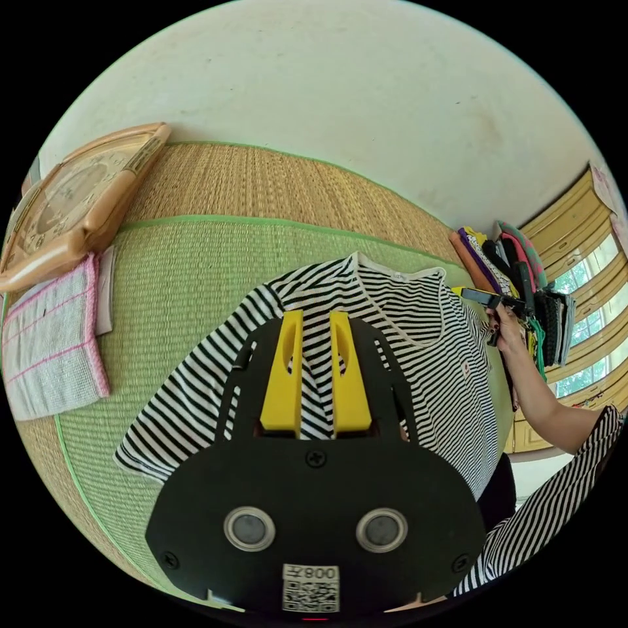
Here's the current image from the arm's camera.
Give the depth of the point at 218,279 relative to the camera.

22.8 cm

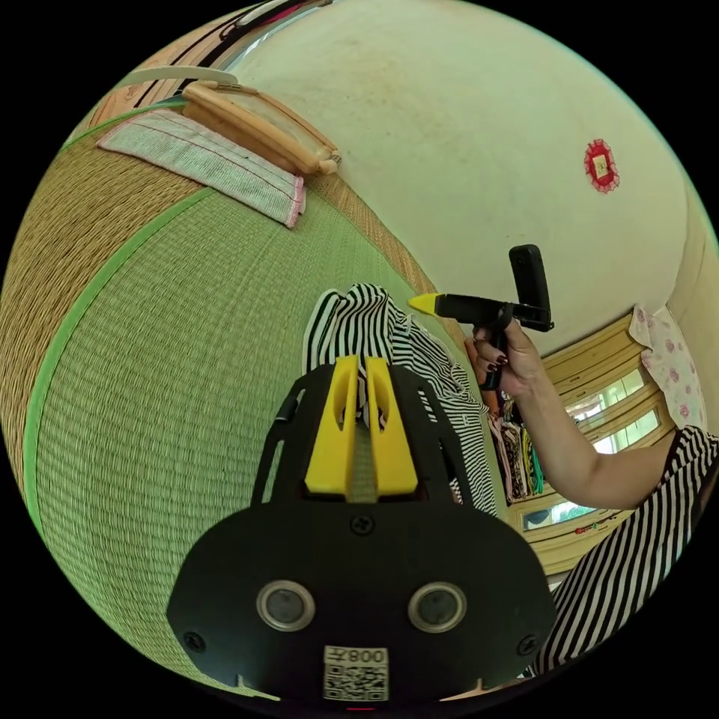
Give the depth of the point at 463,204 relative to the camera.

67.4 cm

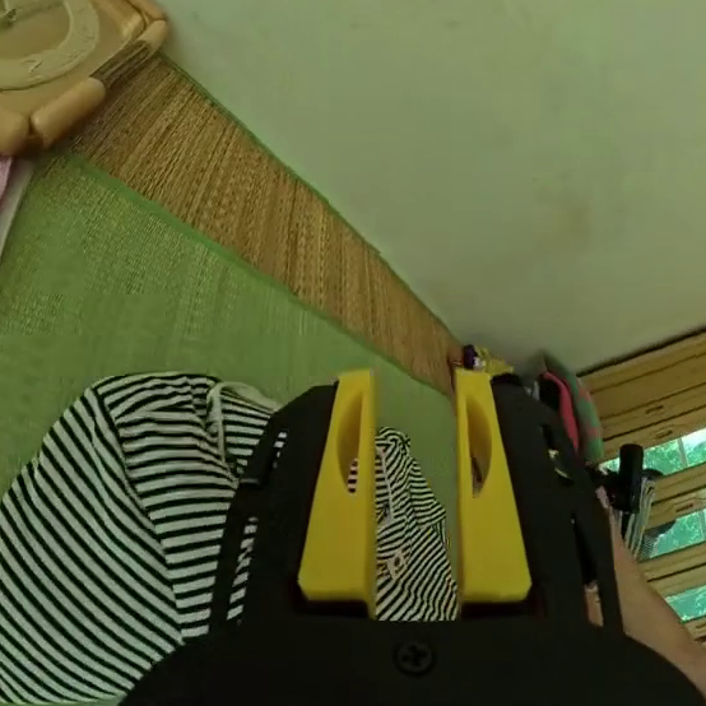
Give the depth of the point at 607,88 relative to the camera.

51.1 cm

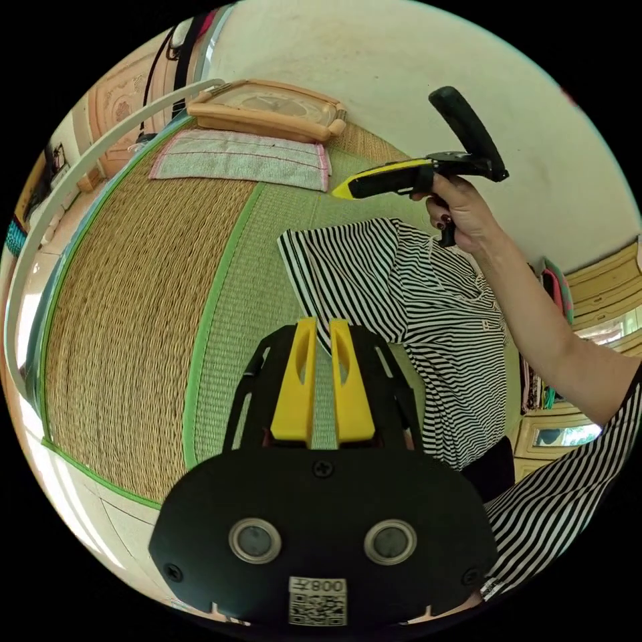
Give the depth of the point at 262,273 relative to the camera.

27.8 cm

